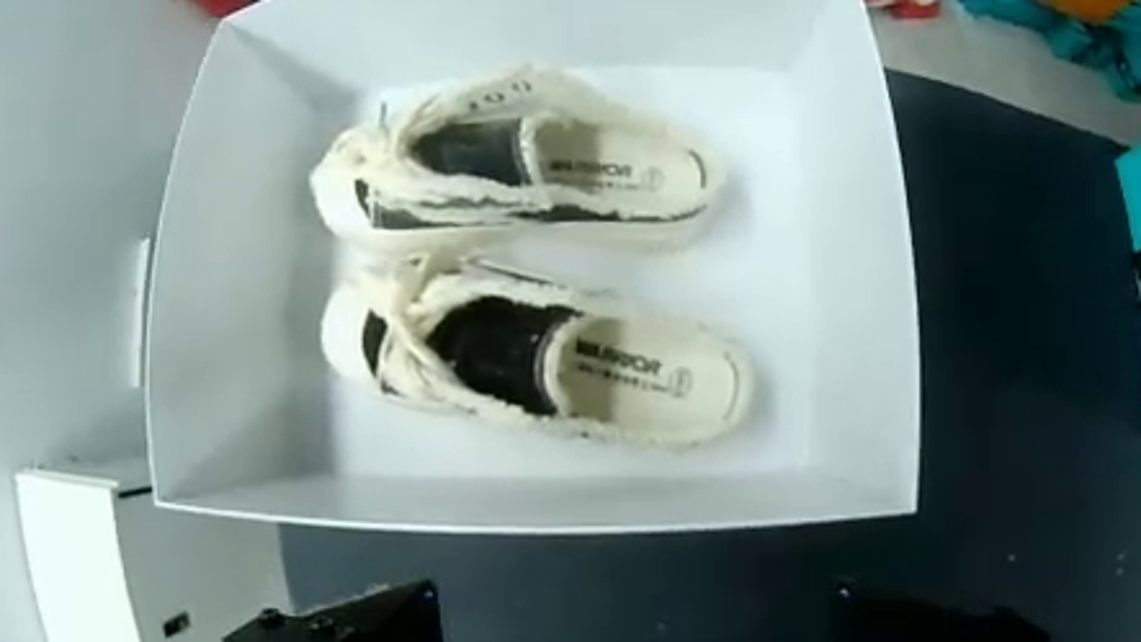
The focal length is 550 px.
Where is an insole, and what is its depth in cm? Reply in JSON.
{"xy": [645, 375], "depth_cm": 31.7}
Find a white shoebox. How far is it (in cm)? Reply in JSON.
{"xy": [735, 37], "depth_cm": 29.8}
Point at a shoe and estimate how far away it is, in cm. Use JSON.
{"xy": [482, 341], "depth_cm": 27.5}
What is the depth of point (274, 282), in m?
0.307
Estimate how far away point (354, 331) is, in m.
0.285
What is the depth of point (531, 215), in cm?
28.7
